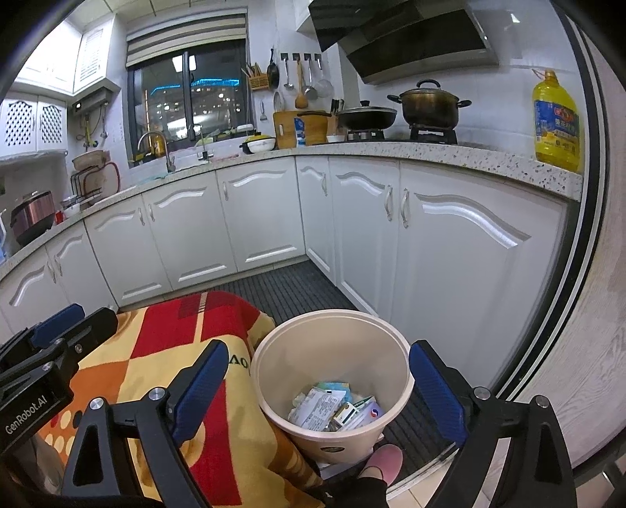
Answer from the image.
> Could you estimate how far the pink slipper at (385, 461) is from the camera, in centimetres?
About 49.7 cm
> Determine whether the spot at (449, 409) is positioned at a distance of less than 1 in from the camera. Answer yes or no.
No
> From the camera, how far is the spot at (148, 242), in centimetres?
About 118.5 cm
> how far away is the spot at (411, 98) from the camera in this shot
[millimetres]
About 629 mm
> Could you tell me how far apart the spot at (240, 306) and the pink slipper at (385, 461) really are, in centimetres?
About 56.3 cm
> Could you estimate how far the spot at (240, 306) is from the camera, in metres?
About 0.457 m
